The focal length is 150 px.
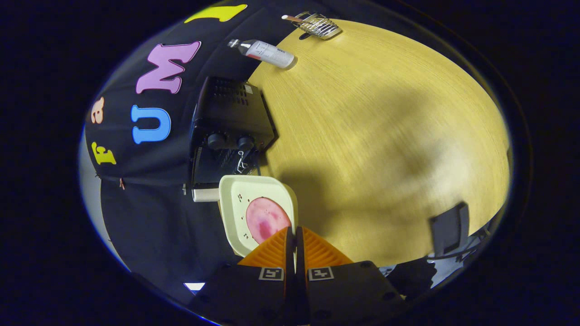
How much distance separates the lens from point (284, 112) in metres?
0.317

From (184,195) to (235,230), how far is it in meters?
0.995

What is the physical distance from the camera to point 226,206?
23.8cm

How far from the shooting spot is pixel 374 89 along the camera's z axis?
0.551ft

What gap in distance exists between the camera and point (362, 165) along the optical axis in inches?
7.95

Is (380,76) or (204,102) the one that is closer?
(380,76)

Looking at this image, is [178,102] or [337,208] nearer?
[337,208]

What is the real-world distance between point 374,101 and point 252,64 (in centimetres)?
66.3

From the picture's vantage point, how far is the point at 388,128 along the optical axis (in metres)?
0.166

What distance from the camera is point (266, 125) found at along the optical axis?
1.031ft

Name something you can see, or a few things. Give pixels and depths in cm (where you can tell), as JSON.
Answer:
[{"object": "white bottle", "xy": [267, 52]}, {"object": "metal rack", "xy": [317, 25]}, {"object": "pale tray", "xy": [240, 199], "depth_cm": 22.4}, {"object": "wooden table", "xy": [385, 136], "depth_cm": 17.1}, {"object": "black toaster oven", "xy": [229, 127], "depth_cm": 24.7}]

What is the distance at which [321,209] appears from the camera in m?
0.266

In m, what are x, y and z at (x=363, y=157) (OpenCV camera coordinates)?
(0.101, -0.019, 0.200)

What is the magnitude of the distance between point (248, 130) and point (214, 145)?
2.93 inches

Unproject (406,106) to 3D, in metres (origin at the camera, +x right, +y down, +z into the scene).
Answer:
(0.151, -0.096, 0.138)

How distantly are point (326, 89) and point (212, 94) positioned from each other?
248 millimetres

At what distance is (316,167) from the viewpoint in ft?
0.868

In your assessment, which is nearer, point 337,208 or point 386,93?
point 386,93
